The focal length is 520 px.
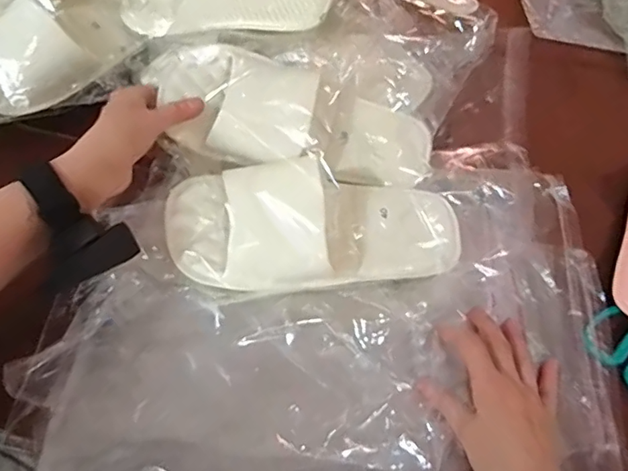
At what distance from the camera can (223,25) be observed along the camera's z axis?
1.745 ft

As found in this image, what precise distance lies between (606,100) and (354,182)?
0.400m

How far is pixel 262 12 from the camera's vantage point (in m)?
0.537

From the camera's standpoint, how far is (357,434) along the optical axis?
38.0cm

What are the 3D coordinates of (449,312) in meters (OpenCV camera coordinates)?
(0.120, 0.068, 0.464)

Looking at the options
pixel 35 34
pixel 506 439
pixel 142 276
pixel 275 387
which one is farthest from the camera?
pixel 35 34

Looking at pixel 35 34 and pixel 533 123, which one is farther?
pixel 533 123

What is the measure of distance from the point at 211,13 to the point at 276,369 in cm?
36.3

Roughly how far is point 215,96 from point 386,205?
0.631ft

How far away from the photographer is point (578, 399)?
1.397 feet

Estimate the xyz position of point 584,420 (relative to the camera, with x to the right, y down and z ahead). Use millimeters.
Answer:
(214, 146, 415)

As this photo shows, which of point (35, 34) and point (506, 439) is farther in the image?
point (35, 34)

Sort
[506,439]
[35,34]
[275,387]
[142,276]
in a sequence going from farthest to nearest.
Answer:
[35,34] → [142,276] → [275,387] → [506,439]

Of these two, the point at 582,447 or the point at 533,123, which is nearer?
the point at 582,447

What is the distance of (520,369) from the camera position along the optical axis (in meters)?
0.420

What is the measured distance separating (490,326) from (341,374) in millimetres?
143

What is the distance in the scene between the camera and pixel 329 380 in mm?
404

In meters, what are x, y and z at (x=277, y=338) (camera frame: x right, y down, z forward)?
(-0.030, 0.083, 0.424)

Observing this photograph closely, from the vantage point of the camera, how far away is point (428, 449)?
0.373 meters

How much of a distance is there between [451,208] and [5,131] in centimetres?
46.6

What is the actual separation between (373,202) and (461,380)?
185 millimetres

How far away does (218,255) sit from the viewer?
46.4 centimetres

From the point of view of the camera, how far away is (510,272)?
1.628 ft
